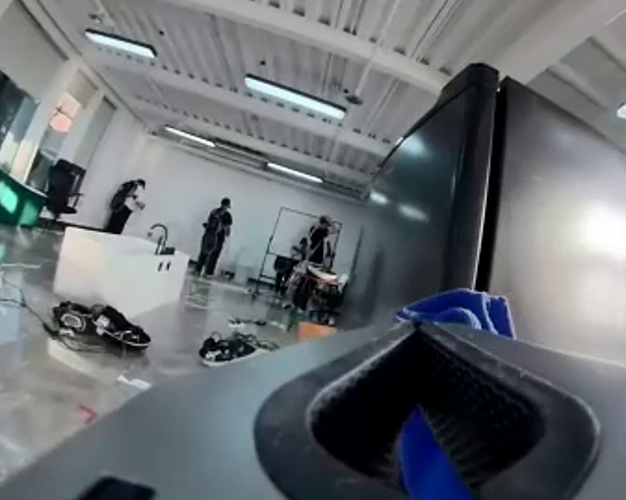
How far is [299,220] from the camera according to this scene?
5411 mm

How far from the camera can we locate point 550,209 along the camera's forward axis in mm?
197

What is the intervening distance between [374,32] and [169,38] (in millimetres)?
2748

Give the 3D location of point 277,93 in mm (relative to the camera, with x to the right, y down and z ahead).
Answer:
(-481, -1697, 2940)

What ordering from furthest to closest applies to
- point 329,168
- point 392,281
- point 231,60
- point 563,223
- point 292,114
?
point 329,168 > point 292,114 > point 231,60 > point 392,281 > point 563,223

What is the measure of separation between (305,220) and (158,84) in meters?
3.46

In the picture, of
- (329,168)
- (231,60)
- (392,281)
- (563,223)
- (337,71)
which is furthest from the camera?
(329,168)

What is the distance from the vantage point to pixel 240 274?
18.478 ft

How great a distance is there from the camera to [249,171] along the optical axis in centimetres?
540.3

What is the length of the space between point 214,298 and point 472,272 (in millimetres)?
4487

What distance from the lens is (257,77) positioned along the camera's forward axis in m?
2.83

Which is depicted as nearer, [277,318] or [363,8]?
[363,8]

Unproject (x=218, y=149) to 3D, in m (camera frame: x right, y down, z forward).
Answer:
(-1.882, -1.822, 5.355)

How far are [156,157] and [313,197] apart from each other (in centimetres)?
318.1

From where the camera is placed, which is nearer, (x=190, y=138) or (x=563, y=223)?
(x=563, y=223)

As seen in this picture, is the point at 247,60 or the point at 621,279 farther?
the point at 247,60

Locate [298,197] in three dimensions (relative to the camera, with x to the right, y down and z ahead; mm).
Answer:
(-297, -961, 5383)

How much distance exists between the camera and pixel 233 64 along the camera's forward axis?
3.23 meters

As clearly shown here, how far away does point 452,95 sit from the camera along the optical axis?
9.39 inches

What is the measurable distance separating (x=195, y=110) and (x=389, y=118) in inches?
145.12

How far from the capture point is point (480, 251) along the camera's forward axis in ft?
0.65

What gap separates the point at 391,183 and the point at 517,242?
0.24 m

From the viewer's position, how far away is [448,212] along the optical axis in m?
0.21
